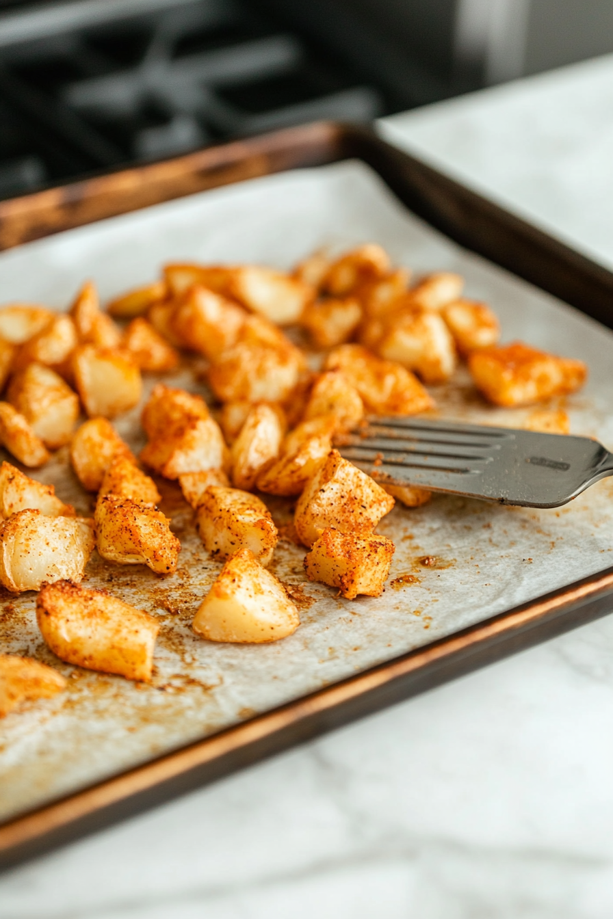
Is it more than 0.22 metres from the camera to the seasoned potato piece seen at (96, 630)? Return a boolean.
true

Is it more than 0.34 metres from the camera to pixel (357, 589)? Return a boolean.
true

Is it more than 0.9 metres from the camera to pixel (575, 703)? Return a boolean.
false

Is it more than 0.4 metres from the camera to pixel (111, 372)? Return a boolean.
true

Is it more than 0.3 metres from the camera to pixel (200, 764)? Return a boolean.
true

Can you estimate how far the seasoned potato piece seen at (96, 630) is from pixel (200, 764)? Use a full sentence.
The estimated distance from the seasoned potato piece seen at (96, 630) to pixel (200, 764) is 0.071 metres.

